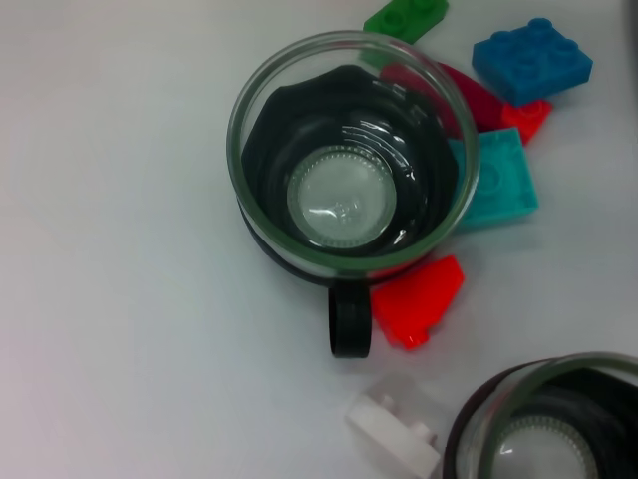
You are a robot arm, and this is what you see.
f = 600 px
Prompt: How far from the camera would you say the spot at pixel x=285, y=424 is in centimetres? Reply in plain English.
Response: About 21 cm.

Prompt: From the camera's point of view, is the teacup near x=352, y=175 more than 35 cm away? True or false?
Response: false

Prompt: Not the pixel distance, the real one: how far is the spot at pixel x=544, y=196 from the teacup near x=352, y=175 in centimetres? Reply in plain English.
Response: Approximately 8 cm.

